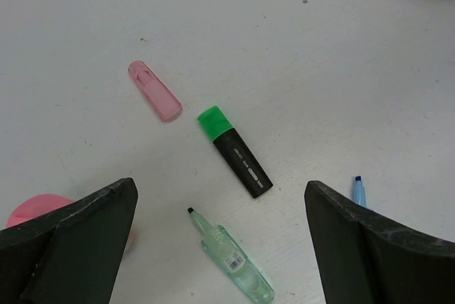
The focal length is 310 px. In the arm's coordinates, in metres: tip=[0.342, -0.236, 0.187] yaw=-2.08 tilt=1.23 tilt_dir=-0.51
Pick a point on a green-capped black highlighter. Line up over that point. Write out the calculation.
Green-capped black highlighter: pixel (236, 153)
Going straight down, the gripper lands at: (227, 227)
Error right in the image ≈ 0.009 m
Error up in the image ≈ 0.072 m
Image right, in the arm's axes = (cos(yaw), sin(yaw)) = (cos(-2.08), sin(-2.08)) = (-0.487, -0.873)
Image up, in the arm's axes = (-sin(yaw), cos(yaw)) = (0.873, -0.487)
Move = error right · image right + error up · image up = 0.009 · (-0.487, -0.873) + 0.072 · (0.873, -0.487) = (0.058, -0.043) m
New position = tip + move = (0.342, -0.236) + (0.058, -0.043) = (0.400, -0.279) m
Distance to move = √(0.058² + (-0.043)²) = 0.072 m
Lined up to begin with (within 0.02 m)? 0.072 ≥ 0.02, so no
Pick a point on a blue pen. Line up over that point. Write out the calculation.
Blue pen: pixel (360, 191)
Going straight down, the gripper lands at: (227, 227)
Error right in the image ≈ 0.132 m
Error up in the image ≈ 0.032 m
Image right, in the arm's axes = (cos(yaw), sin(yaw)) = (cos(-2.08), sin(-2.08)) = (-0.487, -0.873)
Image up, in the arm's axes = (-sin(yaw), cos(yaw)) = (0.873, -0.487)
Move = error right · image right + error up · image up = 0.132 · (-0.487, -0.873) + 0.032 · (0.873, -0.487) = (-0.036, -0.131) m
New position = tip + move = (0.342, -0.236) + (-0.036, -0.131) = (0.306, -0.367) m
Distance to move = √((-0.036)² + (-0.131)²) = 0.136 m
Lined up to begin with (within 0.02 m)? 0.136 ≥ 0.02, so no
